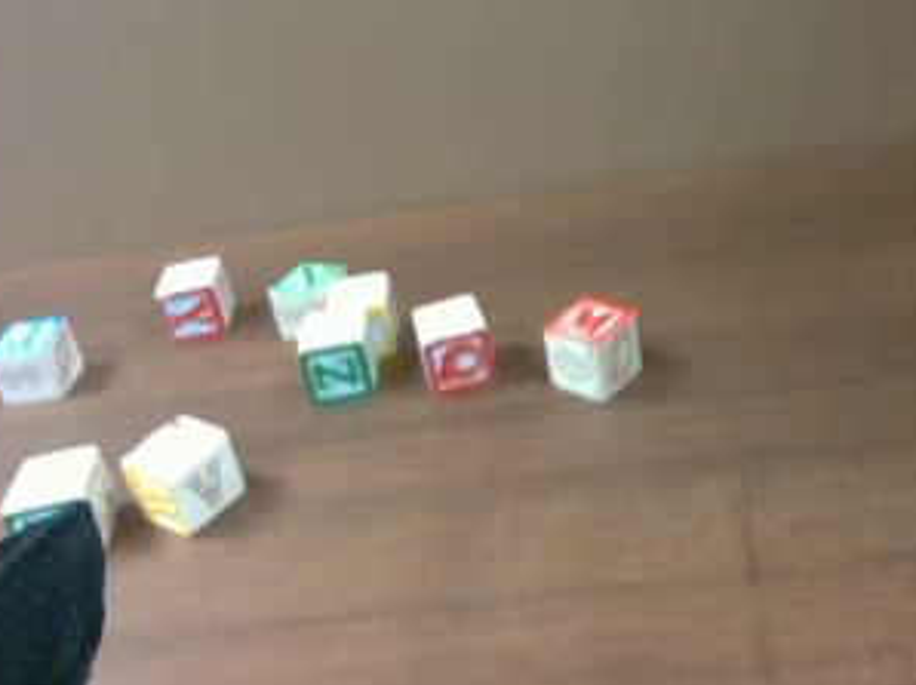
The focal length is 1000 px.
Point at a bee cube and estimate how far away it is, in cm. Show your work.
Position in the image: (35, 354)
Edge pixels: (21, 324), (46, 397)
Span in pixels = sqrt((46 - 21)^2 + (397 - 324)^2) = 77 px
True span: about 3.7 cm
Depth = focal length * true span / span in pixels = 1000 * 3.7 / 77 = 48.1 cm
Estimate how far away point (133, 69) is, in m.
0.592
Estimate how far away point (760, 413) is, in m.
0.400
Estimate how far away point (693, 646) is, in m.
0.305
